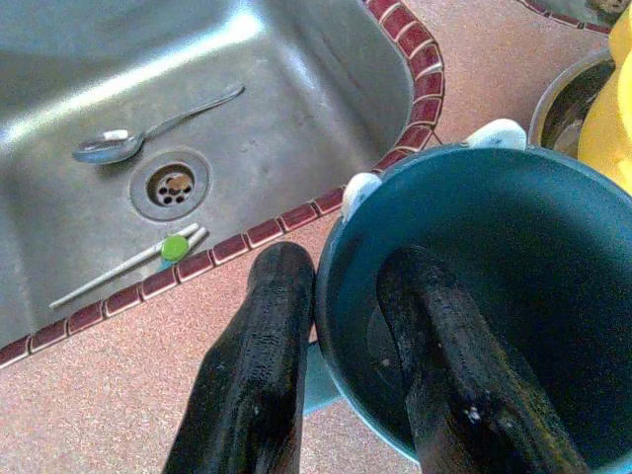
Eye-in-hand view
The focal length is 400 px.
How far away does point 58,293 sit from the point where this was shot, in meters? Point 58,293 appears at a camera distance of 0.371m.
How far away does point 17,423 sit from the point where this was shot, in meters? Point 17,423 appears at a camera distance of 0.183m.
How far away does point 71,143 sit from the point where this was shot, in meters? Point 71,143 appears at a camera distance of 0.432m.
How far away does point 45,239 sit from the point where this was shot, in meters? Point 45,239 appears at a camera distance of 0.398m.
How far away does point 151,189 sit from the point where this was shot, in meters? Point 151,189 appears at a camera distance of 0.413m.
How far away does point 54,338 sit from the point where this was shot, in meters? Point 54,338 appears at a camera distance of 0.196m.
